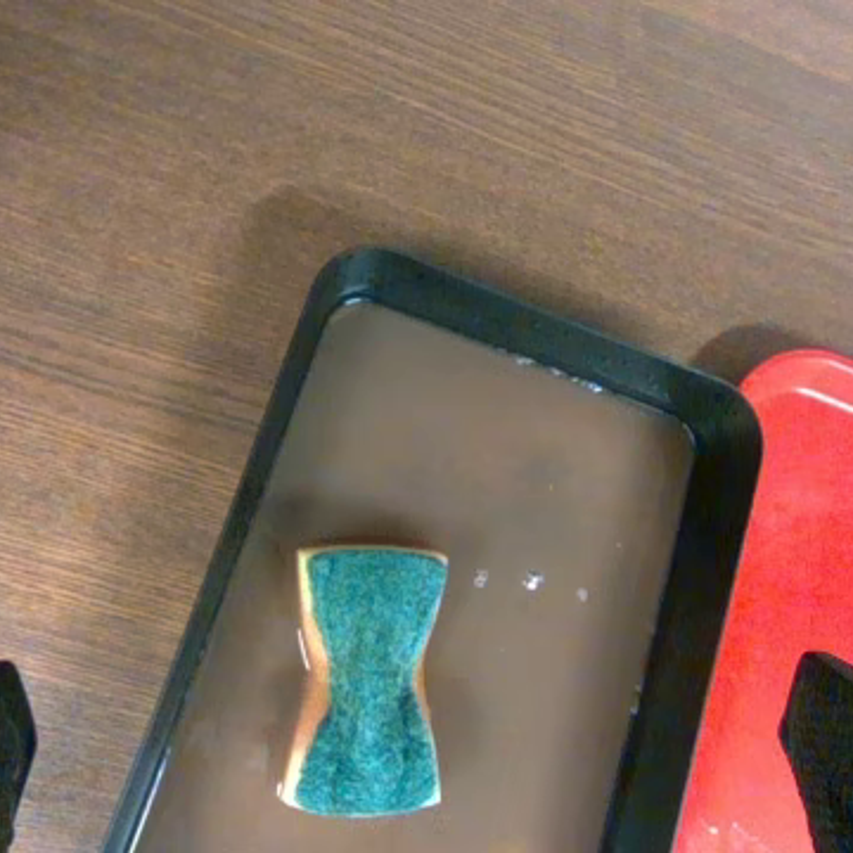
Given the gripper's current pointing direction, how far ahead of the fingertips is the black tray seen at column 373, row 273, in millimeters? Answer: 229 mm
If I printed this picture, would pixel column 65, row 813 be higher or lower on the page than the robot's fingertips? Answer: Lower
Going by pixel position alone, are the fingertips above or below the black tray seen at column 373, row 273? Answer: Below
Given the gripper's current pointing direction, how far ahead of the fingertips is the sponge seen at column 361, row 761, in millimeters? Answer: 113 mm
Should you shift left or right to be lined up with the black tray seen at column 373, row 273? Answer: Left
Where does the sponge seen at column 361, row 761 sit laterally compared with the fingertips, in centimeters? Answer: Left by 1.7 cm
